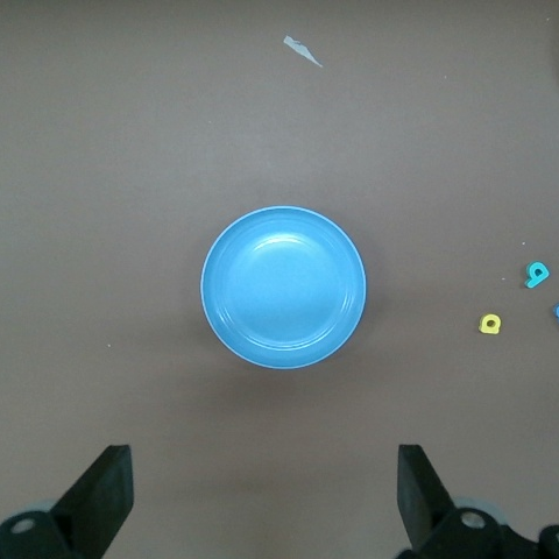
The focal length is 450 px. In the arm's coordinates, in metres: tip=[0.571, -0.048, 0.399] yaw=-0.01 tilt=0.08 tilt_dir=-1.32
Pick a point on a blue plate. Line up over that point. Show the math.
Blue plate: at (284, 278)
Where the gripper would land: (279, 282)
Error right in the image ≈ 0.006 m
Error up in the image ≈ 0.004 m
Image right, in the arm's axes = (cos(yaw), sin(yaw)) = (cos(-0.01), sin(-0.01)) = (1.000, -0.010)
Image up, in the arm's axes = (-sin(yaw), cos(yaw)) = (0.010, 1.000)
Move = error right × image right + error up × image up = 0.006 × (1.000, -0.010) + 0.004 × (0.010, 1.000) = (0.006, 0.004) m
Goal = tip + move = (0.571, -0.048) + (0.006, 0.004) = (0.577, -0.044) m
Distance to move = √(0.006² + 0.004²) = 0.007 m
Already lined up (within 0.02 m)? 0.007 < 0.02, so yes
